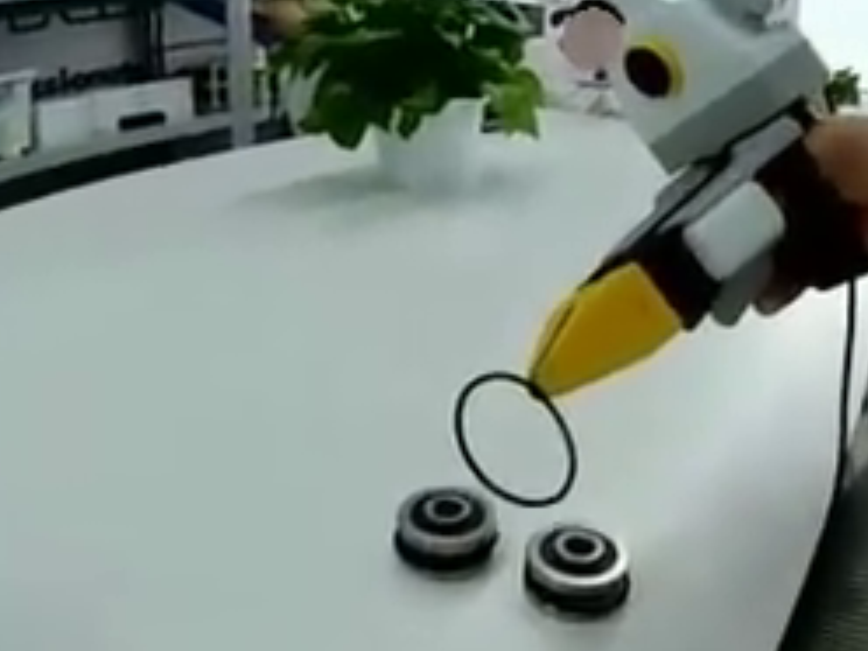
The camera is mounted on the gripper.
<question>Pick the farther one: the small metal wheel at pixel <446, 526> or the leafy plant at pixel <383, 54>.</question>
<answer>The leafy plant.</answer>
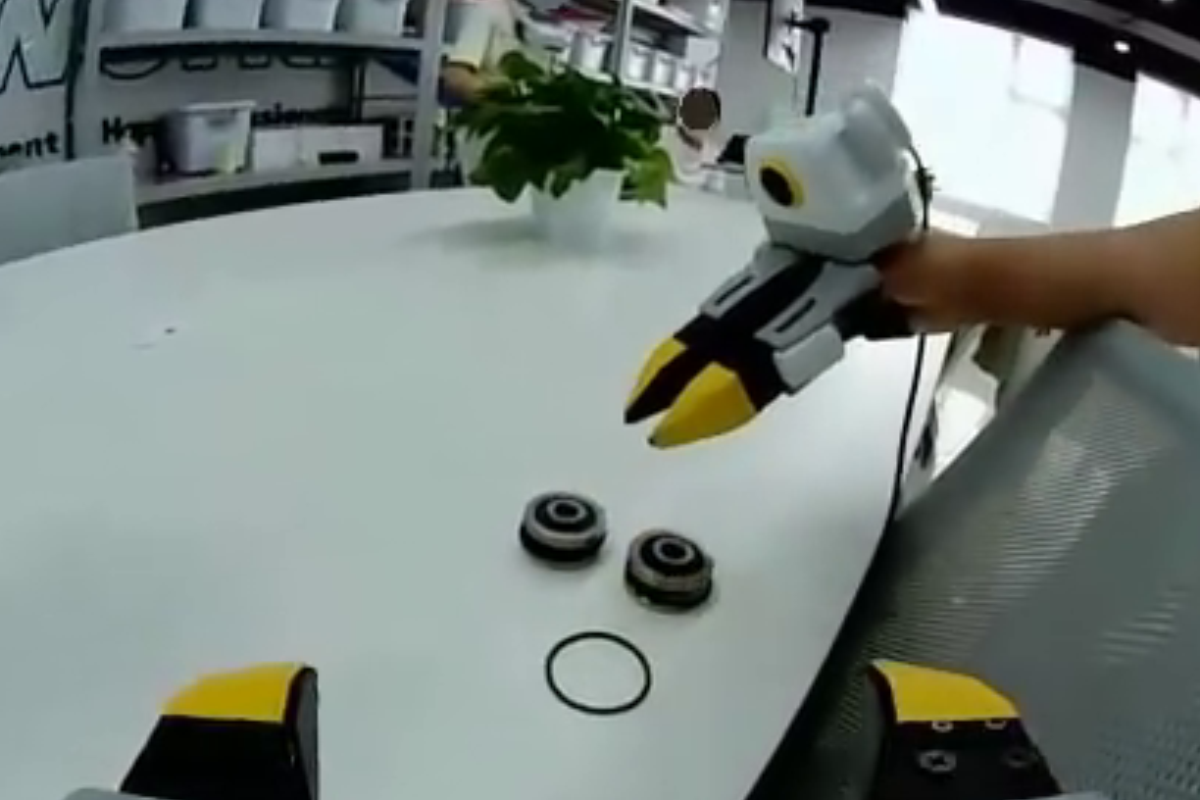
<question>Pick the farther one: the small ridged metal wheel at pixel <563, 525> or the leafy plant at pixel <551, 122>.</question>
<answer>The leafy plant.</answer>
